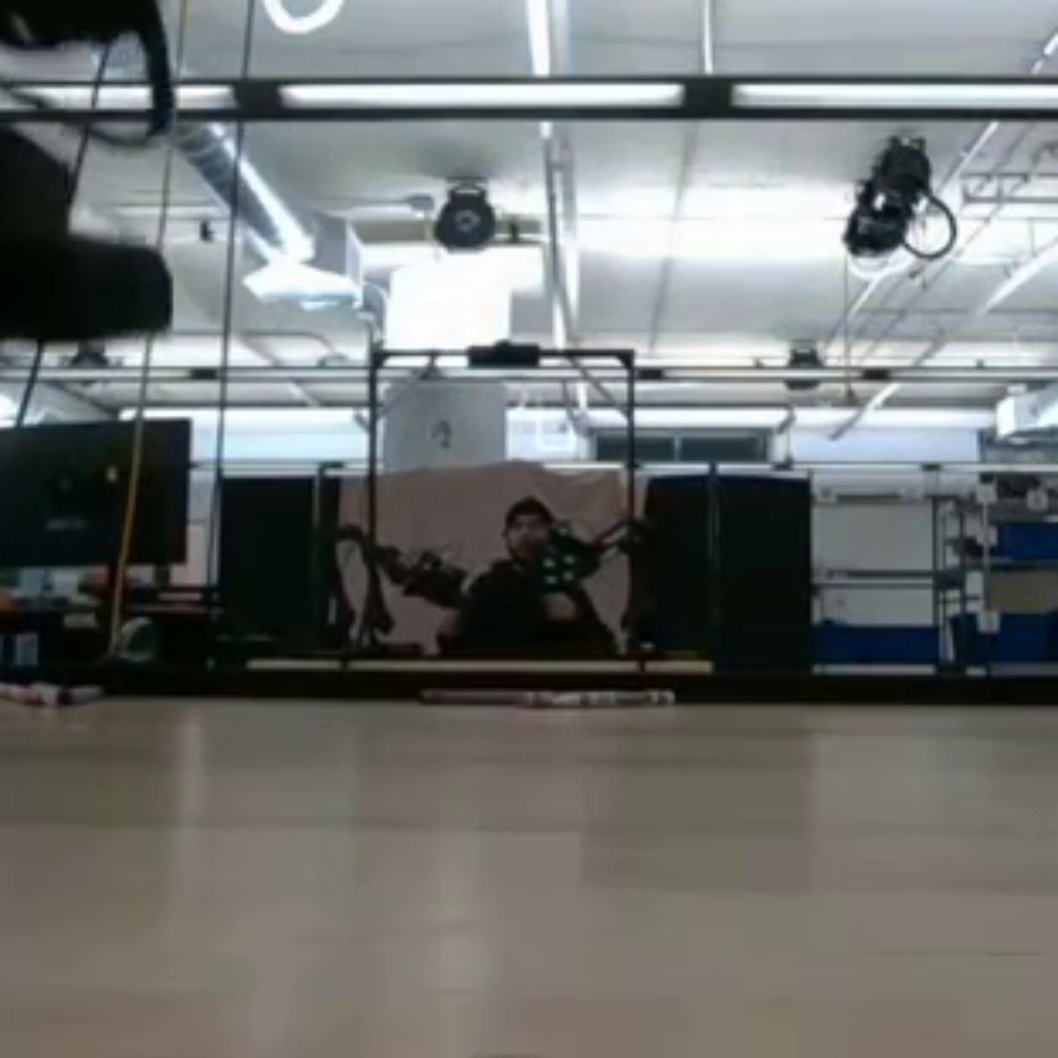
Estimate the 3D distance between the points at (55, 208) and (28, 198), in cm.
1.4
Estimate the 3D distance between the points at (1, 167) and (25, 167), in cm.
1.4
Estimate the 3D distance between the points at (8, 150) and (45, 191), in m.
0.021
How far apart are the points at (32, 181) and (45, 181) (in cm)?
0.7
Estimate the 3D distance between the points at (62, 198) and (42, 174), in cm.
1.3
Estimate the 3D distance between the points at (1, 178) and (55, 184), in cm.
3.1
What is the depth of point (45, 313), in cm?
27.8
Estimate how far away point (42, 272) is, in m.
0.275
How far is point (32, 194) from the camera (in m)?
0.360
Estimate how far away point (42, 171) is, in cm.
36.2
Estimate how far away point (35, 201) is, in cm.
36.2
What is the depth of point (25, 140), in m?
0.352
